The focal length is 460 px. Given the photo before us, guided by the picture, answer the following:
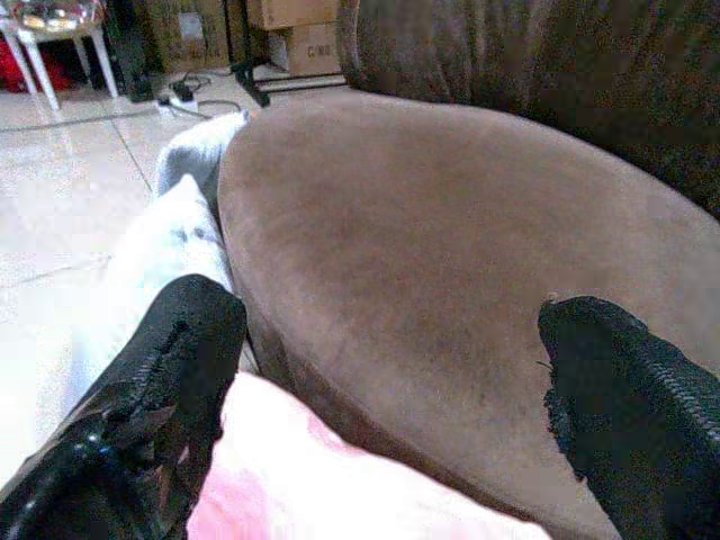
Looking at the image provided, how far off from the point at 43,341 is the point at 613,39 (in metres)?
1.016

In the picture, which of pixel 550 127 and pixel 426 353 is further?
pixel 550 127

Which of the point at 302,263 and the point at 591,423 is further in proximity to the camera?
the point at 302,263

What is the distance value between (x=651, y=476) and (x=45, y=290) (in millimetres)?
1077

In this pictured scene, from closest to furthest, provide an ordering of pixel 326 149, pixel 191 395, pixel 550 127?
pixel 191 395 → pixel 326 149 → pixel 550 127

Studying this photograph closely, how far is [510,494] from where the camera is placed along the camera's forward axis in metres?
0.266

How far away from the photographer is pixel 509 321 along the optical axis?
1.066 feet

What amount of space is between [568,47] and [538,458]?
1.915 feet

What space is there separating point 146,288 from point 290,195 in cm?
15.8

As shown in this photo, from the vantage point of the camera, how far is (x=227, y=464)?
29.6 centimetres

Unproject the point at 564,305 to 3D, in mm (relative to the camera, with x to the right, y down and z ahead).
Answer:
(41, 8, 93)

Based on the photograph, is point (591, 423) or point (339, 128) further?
point (339, 128)

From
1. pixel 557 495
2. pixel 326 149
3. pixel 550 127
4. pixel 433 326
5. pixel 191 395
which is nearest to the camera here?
pixel 191 395

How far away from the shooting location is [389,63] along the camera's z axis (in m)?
0.718

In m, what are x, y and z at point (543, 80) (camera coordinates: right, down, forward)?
(0.268, -0.275, 0.674)

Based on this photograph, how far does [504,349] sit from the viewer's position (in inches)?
12.17

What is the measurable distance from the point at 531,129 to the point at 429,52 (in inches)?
8.18

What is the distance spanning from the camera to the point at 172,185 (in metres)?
0.631

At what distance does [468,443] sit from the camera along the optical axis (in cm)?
27.8

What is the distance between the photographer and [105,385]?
63mm

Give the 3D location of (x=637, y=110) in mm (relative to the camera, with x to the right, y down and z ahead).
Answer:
(347, -197, 577)

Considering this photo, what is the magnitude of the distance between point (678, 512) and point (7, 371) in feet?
3.118

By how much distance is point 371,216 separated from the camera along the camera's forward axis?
0.410 m
